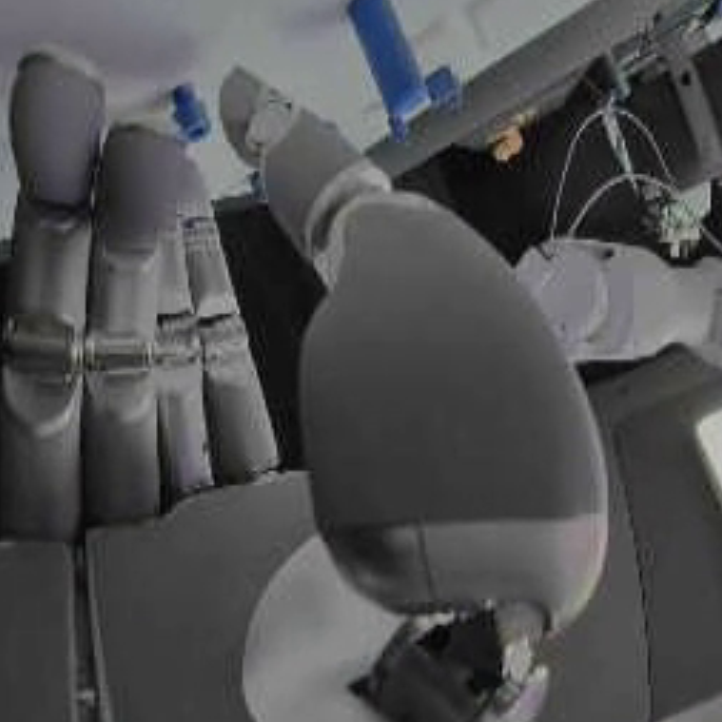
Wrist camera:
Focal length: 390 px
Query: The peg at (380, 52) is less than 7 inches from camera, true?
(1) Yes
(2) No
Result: 1
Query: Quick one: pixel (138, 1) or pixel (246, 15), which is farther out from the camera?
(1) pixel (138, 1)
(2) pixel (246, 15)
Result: 2
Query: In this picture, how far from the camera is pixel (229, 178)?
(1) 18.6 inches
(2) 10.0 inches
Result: 2
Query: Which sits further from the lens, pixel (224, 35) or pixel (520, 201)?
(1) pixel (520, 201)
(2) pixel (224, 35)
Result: 1
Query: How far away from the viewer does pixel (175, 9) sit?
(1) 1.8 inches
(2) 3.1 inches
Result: 2
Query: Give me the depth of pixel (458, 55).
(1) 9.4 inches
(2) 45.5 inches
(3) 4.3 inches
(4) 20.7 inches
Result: 1
